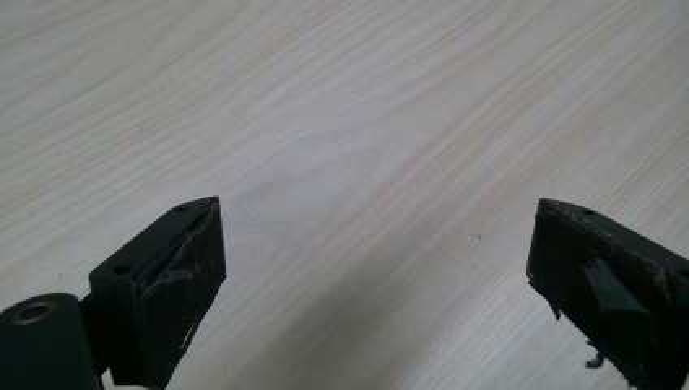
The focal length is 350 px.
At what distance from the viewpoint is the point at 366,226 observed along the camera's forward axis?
160mm

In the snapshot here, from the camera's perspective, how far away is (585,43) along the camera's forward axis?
20.6 centimetres

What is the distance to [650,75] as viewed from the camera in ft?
0.65

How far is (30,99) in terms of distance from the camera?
0.17 m

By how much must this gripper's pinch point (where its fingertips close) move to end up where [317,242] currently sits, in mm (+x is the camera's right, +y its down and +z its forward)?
(-22, 14, 43)

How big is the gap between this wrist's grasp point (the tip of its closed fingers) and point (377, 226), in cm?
4.8

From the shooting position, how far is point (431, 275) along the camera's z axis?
6.07 inches

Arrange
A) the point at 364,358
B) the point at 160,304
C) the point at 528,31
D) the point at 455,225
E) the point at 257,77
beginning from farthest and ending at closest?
the point at 528,31
the point at 257,77
the point at 455,225
the point at 364,358
the point at 160,304

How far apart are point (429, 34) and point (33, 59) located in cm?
21.4

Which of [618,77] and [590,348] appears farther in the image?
[618,77]

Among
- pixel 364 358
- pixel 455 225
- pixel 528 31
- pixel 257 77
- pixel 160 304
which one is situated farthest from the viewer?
pixel 528 31

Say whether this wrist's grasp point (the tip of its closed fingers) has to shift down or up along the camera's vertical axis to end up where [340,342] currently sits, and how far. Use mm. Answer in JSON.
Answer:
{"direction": "down", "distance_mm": 52}

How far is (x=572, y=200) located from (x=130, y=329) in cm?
18.4

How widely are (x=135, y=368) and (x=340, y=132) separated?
13.4 centimetres

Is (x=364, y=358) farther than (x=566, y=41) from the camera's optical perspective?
No

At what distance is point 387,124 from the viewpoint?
0.590 feet

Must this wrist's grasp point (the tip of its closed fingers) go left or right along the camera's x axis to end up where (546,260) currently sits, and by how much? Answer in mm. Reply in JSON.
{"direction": "right", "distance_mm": 41}

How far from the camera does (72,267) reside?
0.15m

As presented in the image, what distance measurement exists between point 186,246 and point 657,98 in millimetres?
247

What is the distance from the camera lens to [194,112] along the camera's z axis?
6.96 inches

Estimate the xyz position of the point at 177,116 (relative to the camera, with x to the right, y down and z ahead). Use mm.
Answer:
(-84, -40, 176)

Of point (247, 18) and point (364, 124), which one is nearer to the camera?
point (364, 124)

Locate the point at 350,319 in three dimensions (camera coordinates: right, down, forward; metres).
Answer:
(0.002, 0.051, 0.146)

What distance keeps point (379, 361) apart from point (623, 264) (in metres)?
0.10

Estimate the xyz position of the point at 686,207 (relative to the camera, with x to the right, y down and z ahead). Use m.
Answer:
(0.167, 0.006, 0.171)

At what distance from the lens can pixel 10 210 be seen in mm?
156
